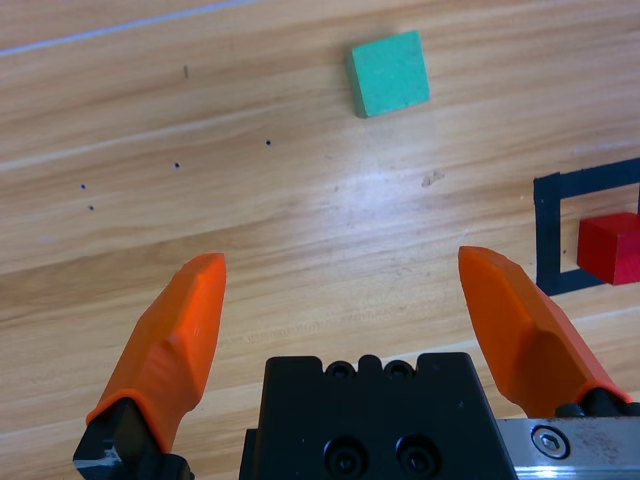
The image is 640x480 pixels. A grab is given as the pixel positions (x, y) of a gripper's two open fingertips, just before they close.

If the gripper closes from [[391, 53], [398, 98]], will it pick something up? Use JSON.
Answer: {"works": false, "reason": "too_narrow"}

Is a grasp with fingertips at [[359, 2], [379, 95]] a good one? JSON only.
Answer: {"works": false, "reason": "finger_hits_object"}

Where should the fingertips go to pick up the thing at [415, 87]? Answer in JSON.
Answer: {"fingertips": [[334, 91], [427, 66]]}

